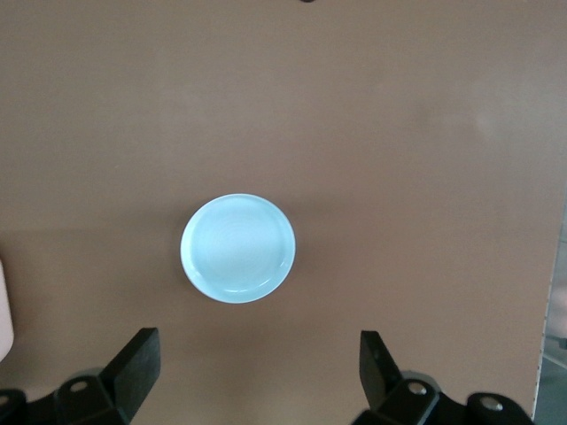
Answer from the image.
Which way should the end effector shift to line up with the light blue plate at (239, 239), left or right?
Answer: Left.
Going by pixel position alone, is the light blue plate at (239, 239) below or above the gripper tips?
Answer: Above.
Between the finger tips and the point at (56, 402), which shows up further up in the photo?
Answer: The finger tips.
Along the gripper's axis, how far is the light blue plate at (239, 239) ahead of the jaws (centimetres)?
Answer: 41 centimetres.
